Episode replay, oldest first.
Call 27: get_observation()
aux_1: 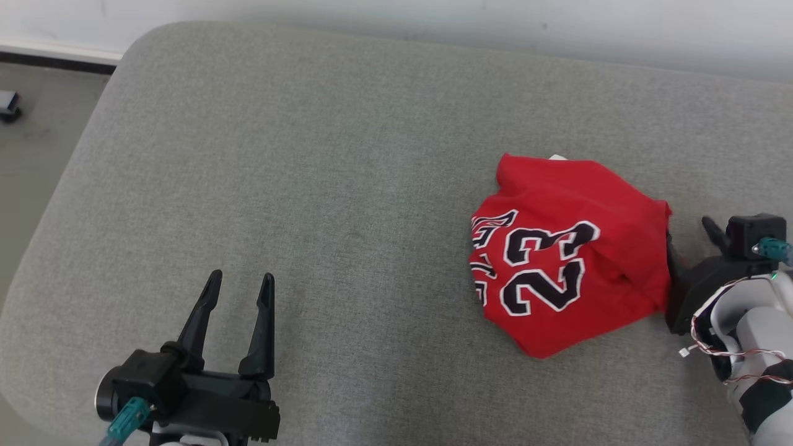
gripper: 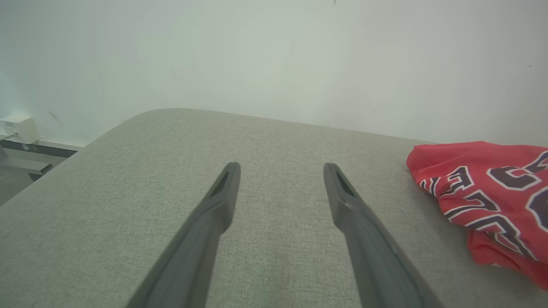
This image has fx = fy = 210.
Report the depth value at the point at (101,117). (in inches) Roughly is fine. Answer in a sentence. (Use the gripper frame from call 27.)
Seen from the camera, the point at (101,117) lies at a depth of 26 inches.
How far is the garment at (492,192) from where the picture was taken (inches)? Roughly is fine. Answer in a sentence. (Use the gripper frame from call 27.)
The z-distance from the camera to the garment at (492,192) is 7 inches.
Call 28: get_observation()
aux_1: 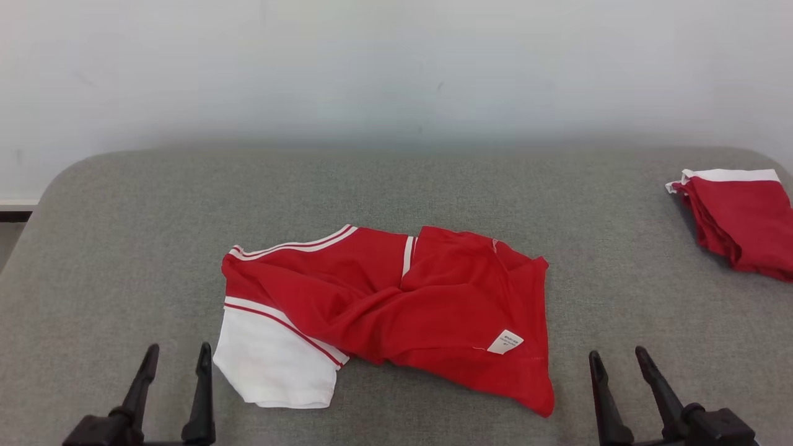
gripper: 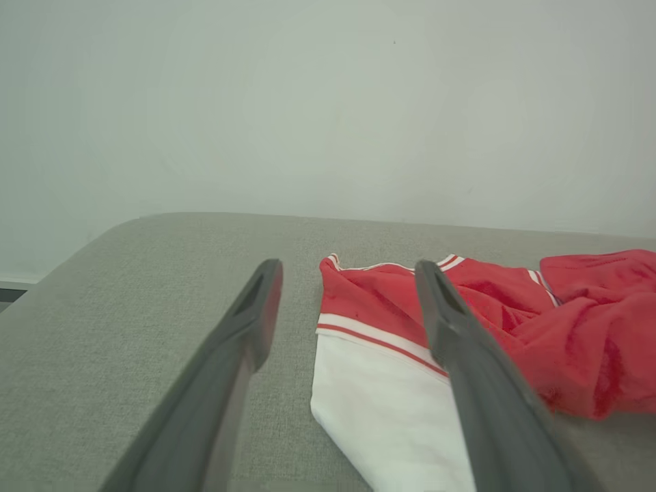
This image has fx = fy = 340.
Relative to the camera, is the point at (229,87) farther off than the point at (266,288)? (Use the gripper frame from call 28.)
Yes
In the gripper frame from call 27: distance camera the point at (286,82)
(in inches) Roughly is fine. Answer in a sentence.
The point at (286,82) sits 23 inches from the camera.
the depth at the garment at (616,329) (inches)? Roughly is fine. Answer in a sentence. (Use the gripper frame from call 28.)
The range from the camera to the garment at (616,329) is 8 inches.
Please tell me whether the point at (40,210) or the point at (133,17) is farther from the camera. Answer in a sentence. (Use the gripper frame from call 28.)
Between the point at (40,210) and the point at (133,17), the more distant from the lens is the point at (40,210).
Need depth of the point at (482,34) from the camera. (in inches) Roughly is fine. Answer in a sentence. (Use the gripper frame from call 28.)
Seen from the camera, the point at (482,34) lies at a depth of 21 inches.
